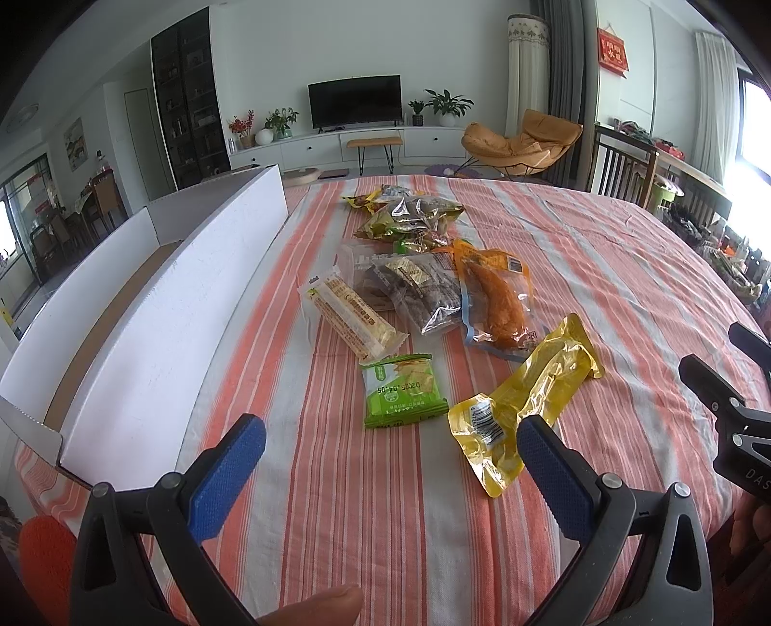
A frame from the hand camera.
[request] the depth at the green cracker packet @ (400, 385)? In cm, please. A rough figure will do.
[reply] 22
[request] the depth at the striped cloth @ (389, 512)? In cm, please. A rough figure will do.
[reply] 16
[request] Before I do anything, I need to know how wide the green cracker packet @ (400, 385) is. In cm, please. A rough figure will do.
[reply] 5
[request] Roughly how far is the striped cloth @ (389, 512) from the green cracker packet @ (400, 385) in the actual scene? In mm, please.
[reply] 93
